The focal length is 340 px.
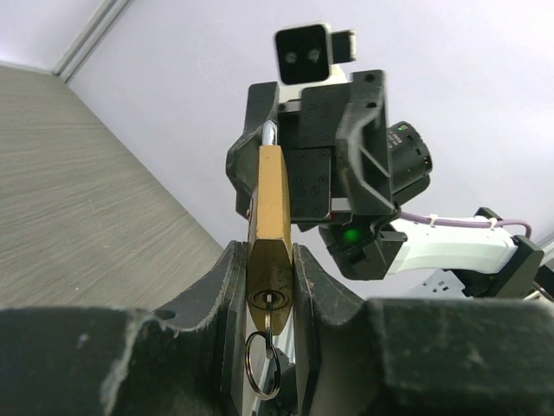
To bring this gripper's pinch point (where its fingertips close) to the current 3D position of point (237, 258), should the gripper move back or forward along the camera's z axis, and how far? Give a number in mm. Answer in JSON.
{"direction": "back", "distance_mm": 27}

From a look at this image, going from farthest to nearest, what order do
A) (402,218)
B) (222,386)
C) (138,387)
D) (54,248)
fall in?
(54,248)
(402,218)
(222,386)
(138,387)

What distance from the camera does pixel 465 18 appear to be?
658mm

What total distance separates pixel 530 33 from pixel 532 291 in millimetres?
514

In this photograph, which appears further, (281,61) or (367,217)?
(367,217)

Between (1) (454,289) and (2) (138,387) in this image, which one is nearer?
(2) (138,387)

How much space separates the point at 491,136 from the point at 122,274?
2.427ft

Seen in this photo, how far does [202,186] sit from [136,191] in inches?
6.73

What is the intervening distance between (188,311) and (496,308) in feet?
0.199

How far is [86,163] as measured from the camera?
594 millimetres

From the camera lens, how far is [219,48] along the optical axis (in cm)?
72.4

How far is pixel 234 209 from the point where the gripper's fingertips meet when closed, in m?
0.654

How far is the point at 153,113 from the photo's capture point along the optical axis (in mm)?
771

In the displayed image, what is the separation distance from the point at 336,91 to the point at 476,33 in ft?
1.988

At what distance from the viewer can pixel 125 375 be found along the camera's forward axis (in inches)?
1.38

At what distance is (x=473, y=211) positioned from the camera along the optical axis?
736 millimetres

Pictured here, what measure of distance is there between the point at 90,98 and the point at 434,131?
2.529 feet

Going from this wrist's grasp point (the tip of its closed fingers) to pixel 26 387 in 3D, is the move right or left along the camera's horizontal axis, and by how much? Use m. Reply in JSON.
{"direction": "left", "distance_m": 0.018}

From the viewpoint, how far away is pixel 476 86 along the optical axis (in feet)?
2.234

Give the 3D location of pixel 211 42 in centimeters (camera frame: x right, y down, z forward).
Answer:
(-14.2, -35.7, 72.4)

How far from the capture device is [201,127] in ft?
2.510

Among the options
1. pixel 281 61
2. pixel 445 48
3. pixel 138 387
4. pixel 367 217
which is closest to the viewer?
pixel 138 387

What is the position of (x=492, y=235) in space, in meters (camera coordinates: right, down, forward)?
(0.263, 0.031, 0.411)

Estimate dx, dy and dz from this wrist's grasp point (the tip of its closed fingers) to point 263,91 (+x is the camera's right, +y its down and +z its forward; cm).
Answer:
(-0.7, -10.3, 9.3)

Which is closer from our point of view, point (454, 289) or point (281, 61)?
point (281, 61)

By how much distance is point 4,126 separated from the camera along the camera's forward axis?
50.2 cm

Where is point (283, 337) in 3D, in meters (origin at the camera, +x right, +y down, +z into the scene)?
(0.012, 0.265, 0.704)
